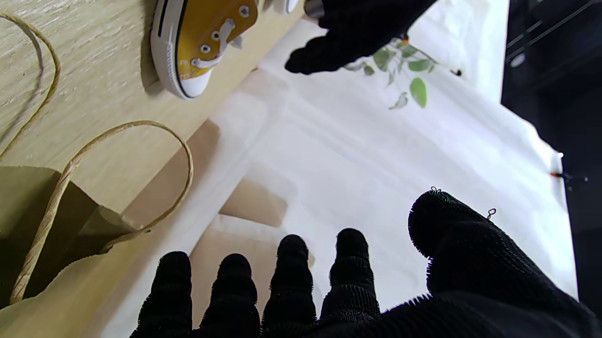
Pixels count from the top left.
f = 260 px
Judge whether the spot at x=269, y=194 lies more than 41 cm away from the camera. yes
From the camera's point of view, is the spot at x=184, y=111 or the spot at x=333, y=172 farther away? the spot at x=333, y=172
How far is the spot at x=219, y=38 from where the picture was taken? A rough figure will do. 27 cm
